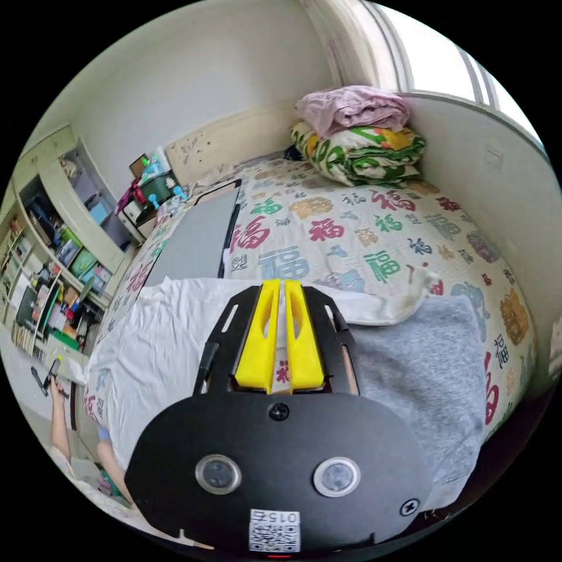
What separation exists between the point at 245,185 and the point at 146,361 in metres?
1.498

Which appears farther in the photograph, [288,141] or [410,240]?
[288,141]

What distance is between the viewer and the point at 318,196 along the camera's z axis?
92.8 centimetres

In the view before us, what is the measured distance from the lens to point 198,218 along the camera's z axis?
1143mm

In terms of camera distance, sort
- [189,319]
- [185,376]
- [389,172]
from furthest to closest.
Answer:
[389,172] > [189,319] > [185,376]

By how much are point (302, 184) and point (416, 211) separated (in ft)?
2.640

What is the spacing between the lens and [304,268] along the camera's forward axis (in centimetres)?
61.2

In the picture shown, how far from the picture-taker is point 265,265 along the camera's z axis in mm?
666

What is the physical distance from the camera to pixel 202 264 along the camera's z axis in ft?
2.477

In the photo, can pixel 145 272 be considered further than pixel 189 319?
Yes

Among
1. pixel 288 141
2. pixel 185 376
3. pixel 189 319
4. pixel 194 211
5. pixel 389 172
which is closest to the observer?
pixel 185 376

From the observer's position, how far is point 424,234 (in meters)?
0.583

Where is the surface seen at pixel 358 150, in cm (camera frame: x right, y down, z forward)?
(47.7, -85.0, 74.4)

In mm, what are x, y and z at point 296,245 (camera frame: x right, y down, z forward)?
(67, -185, 696)

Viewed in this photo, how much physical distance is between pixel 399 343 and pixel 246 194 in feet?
4.438

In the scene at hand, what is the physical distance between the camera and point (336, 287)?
20.91 inches

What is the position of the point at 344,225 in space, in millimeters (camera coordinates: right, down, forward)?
(299, -296, 717)

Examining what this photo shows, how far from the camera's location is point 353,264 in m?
0.575

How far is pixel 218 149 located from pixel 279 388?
2.682 m

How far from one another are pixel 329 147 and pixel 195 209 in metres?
1.215

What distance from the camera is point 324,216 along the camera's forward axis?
2.579 feet

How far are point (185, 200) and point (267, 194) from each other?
127.2cm

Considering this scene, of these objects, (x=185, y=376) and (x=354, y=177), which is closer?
(x=185, y=376)
